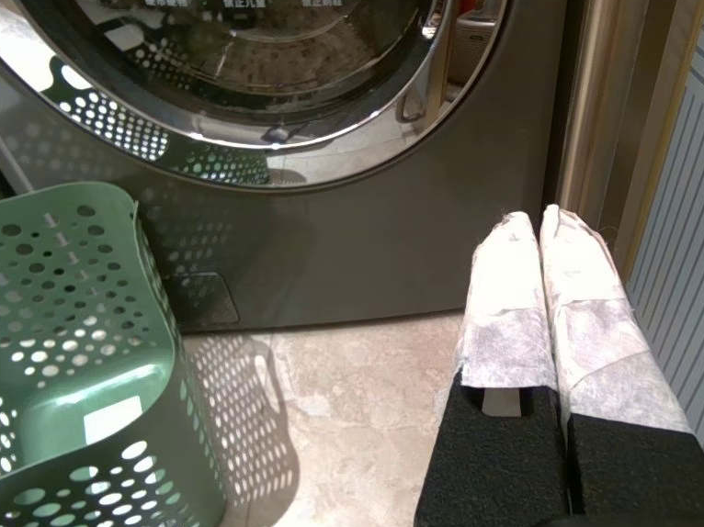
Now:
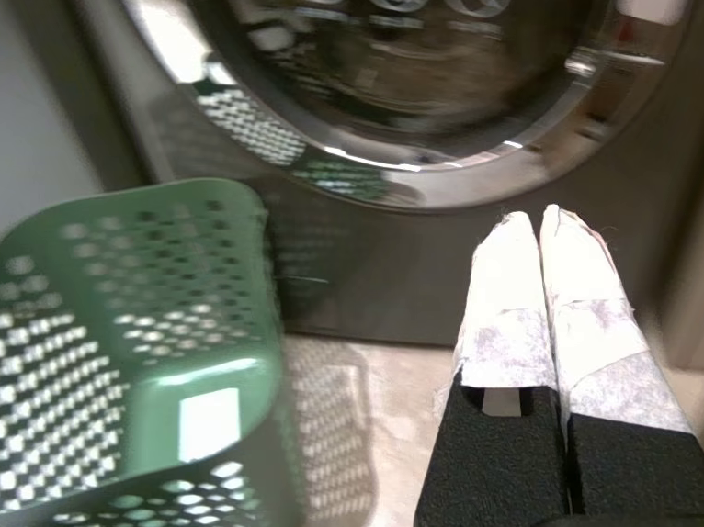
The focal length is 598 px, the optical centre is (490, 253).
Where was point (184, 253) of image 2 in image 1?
[59, 265]
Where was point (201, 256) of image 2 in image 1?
[79, 265]
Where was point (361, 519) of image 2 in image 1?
[285, 495]
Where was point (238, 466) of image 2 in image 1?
[145, 445]
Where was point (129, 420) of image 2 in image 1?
[22, 446]
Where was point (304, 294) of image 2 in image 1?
[197, 293]
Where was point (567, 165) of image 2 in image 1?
[432, 129]
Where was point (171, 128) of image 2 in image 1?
[27, 138]
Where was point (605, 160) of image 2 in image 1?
[466, 121]
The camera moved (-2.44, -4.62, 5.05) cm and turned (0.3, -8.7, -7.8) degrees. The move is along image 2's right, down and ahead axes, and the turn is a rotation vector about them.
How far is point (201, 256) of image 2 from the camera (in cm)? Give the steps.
In image 1: (79, 265)
Lens distortion: small
Corrected for the turn = (79, 265) rotated by (-0.3, 8.7, 7.8) degrees = (202, 222)
Disparity in y = 222 - 256 = -34 px
Pixels from centre = 222 - 253 = -31 px
Depth = (focal length * move down - pixels from centre * move ahead) / disparity = (598 * (-4.62) - (-31) * 5.05) / (-34) = (-2762.76 - (-156.55)) / (-34) = -2606.21 / (-34) = 76.7 cm
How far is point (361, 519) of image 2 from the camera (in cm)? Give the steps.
In image 1: (285, 495)
Lens distortion: small
Corrected for the turn = (285, 495) rotated by (-0.3, 8.7, 7.8) degrees = (352, 465)
Disparity in y = 465 - 519 = -54 px
Pixels from centre = 465 - 253 = 212 px
Depth = (focal length * move down - pixels from centre * move ahead) / disparity = (598 * (-4.62) - 212 * 5.05) / (-54) = (-2762.76 - 1070.6) / (-54) = -3833.36 / (-54) = 71.0 cm
